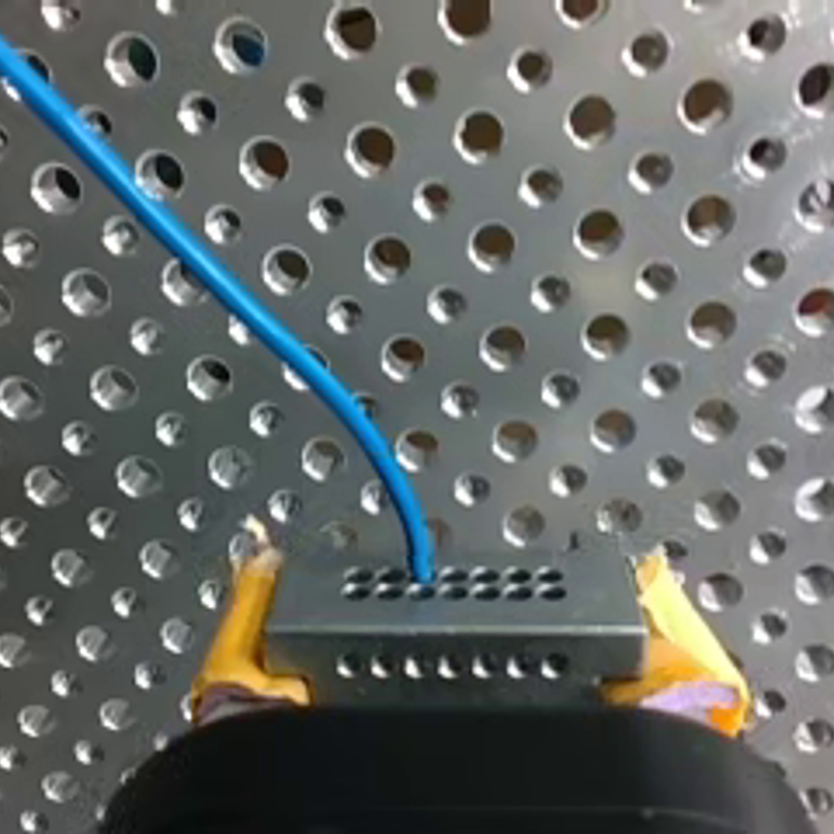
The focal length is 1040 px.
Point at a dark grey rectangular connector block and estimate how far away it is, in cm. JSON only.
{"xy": [522, 630], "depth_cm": 11.1}
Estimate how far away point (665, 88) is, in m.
0.19
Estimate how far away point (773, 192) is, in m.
0.19
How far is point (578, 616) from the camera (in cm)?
11.3
